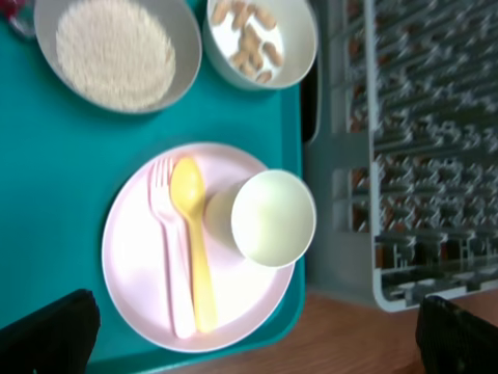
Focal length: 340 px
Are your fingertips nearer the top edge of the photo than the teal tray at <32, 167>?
no
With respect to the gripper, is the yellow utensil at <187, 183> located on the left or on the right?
left
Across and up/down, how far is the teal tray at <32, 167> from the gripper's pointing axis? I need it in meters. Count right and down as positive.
-0.176, 0.029
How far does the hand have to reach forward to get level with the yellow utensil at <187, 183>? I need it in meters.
0.208
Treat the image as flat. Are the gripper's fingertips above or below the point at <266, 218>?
below
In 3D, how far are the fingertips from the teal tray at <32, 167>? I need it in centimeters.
24.7
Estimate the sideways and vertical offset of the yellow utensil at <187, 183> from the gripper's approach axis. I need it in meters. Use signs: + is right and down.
-0.065, 0.060
